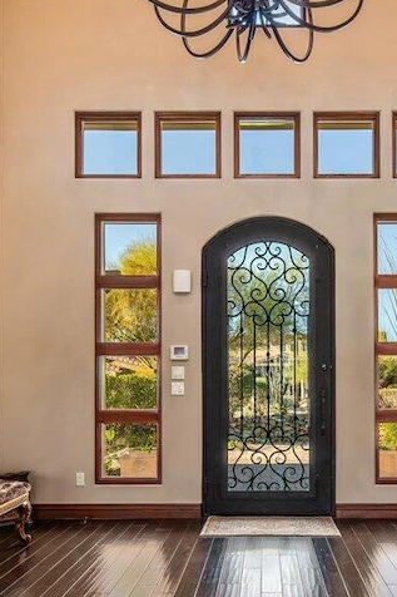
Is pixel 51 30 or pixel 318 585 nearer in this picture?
pixel 318 585

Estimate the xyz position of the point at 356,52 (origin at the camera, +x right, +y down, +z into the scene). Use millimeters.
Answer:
(1397, -2184, 8049)

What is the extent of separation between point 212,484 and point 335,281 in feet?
6.69

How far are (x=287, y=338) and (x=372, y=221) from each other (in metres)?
1.27

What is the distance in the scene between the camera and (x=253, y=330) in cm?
812

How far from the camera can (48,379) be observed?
26.9ft

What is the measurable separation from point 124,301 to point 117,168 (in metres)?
1.18

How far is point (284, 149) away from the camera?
26.8ft

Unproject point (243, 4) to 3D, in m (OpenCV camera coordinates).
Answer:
(0.23, -1.51, 4.68)

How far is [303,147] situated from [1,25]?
9.49ft

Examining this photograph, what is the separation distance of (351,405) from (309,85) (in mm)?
2828

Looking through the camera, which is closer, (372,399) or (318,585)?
(318,585)

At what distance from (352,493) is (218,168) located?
305 cm

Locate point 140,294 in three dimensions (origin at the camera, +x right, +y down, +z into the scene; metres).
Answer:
(-0.50, -0.04, 8.23)

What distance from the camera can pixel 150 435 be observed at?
814 cm

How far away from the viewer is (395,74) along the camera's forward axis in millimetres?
8029

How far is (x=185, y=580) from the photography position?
19.1 ft

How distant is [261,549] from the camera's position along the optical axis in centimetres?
669

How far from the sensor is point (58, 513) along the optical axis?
8151mm

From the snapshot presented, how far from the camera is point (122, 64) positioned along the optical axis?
323 inches
